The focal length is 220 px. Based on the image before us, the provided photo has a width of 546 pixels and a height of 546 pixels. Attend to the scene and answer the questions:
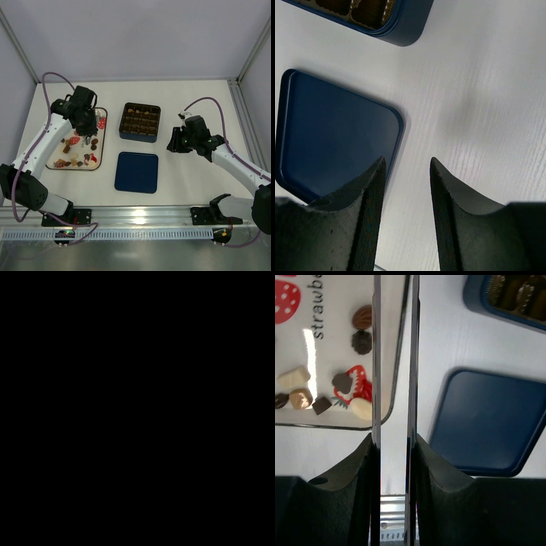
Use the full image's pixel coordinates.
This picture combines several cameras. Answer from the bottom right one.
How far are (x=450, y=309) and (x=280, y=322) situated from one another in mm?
211

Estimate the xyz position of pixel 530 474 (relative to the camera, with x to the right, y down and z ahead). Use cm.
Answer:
(23.1, 12.3, 43.8)

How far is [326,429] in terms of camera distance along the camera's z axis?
1.085 ft

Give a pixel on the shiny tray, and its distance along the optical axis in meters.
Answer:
(302,422), 0.312 meters

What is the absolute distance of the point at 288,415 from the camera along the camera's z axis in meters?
0.306

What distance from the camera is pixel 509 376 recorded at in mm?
339

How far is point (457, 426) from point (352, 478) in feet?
1.002

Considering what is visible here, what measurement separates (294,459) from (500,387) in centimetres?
34.3

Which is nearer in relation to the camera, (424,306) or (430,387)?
(424,306)

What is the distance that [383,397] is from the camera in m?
0.316

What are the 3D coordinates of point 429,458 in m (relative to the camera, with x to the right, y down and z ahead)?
(0.008, 0.021, 0.100)

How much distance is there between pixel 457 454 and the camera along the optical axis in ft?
1.279

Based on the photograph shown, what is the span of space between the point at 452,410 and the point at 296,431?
0.241 meters

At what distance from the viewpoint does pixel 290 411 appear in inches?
12.00

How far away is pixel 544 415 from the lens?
14.87 inches

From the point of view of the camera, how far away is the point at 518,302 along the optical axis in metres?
0.286

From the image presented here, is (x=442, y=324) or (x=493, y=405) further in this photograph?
(x=493, y=405)

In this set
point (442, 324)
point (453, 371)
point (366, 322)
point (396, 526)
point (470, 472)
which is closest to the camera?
point (366, 322)
